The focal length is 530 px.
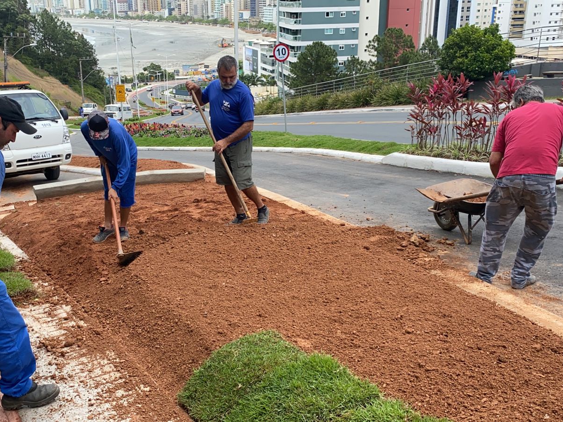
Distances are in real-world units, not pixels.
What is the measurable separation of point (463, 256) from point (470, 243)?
16.5 inches

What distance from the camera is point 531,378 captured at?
3001 mm

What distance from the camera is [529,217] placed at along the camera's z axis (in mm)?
4586

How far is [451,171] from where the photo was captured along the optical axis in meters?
9.51

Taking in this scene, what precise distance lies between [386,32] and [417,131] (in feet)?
143

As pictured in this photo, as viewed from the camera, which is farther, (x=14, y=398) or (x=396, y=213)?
(x=396, y=213)

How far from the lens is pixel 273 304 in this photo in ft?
13.4

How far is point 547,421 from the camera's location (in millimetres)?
2661

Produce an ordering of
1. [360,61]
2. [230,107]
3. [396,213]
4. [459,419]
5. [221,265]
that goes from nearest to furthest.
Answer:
[459,419] → [221,265] → [230,107] → [396,213] → [360,61]

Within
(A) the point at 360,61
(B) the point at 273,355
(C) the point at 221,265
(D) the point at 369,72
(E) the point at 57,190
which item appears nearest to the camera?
(B) the point at 273,355

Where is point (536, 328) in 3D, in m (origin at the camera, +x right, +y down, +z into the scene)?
(1.61, 0.75, 3.51)

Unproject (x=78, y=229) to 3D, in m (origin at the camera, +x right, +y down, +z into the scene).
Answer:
(-2.54, 0.23, 6.53)

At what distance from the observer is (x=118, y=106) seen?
175ft

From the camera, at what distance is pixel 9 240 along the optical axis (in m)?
6.70

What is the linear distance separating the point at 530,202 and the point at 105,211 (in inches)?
170

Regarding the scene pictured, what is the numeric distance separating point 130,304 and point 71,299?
2.64 ft

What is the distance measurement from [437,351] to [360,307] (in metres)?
0.75

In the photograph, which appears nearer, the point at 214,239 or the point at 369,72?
the point at 214,239

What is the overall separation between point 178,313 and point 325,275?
1.28m

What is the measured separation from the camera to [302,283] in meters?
4.40

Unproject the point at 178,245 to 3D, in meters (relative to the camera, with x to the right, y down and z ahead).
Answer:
(-1.06, 0.36, 5.44)

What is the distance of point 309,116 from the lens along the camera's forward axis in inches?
1172

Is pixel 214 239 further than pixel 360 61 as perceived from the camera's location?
No
